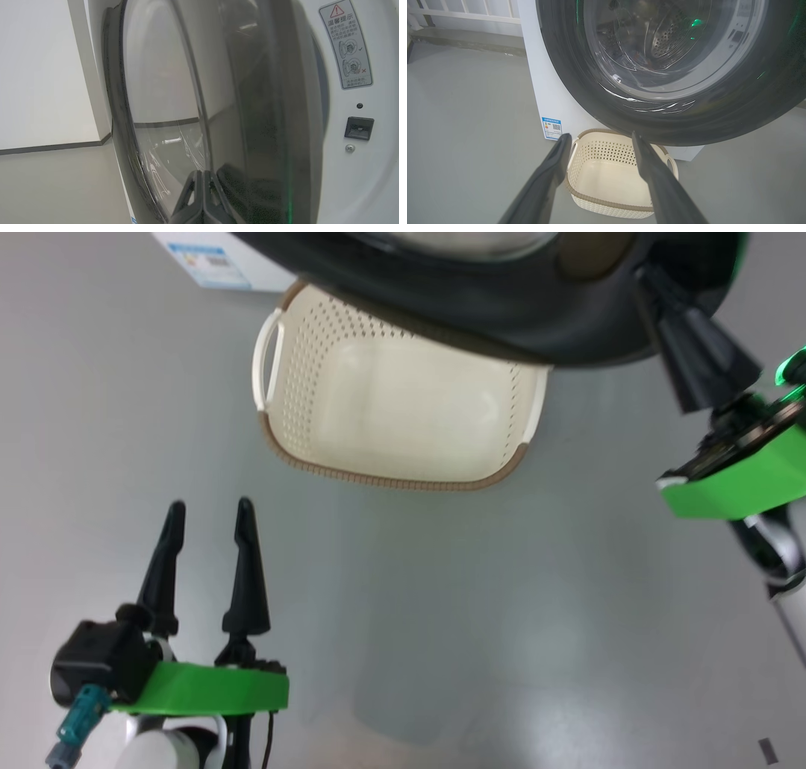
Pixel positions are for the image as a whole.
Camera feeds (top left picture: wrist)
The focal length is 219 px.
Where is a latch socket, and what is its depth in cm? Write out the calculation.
Location: (359, 128)
Edge pixels: (357, 139), (360, 118)
Span in pixels = √((360 - 357)² + (139 - 118)²) = 21 px
Actual span ≈ 1.9 cm
Depth = focal length × actual span / span in pixels = 219 × 1.9 / 21 = 19.8 cm
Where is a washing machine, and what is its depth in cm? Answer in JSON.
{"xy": [391, 195], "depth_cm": 17.9}
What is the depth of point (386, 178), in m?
0.183
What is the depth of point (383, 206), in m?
0.186
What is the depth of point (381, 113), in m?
0.177
